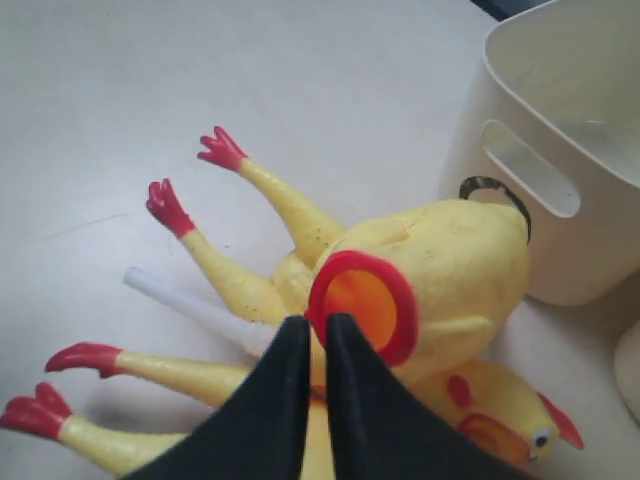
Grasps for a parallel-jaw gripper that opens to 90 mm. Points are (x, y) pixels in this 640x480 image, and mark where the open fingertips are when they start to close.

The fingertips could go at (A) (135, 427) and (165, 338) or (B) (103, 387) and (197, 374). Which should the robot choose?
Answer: A

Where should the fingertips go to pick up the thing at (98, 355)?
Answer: [[138, 411], [161, 351]]

